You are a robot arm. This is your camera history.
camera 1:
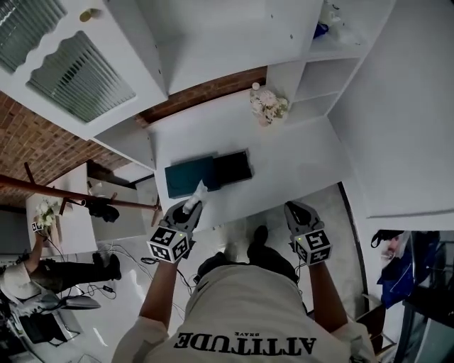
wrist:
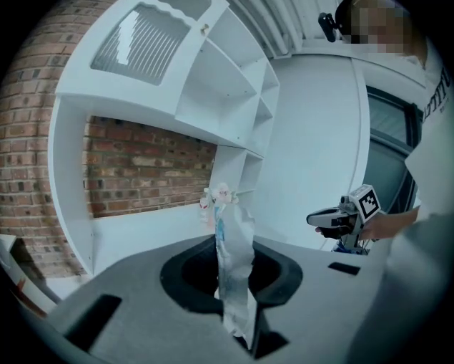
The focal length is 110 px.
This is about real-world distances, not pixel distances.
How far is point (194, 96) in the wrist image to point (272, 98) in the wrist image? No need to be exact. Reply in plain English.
Roughly 615 mm in a straight line.
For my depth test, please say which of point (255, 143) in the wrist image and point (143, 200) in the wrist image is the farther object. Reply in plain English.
Point (255, 143) in the wrist image is the more distant one.
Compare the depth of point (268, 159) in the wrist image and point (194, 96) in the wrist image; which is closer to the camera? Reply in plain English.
Point (194, 96) in the wrist image, it seems.
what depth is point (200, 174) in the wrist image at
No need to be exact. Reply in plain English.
That's 776 mm.
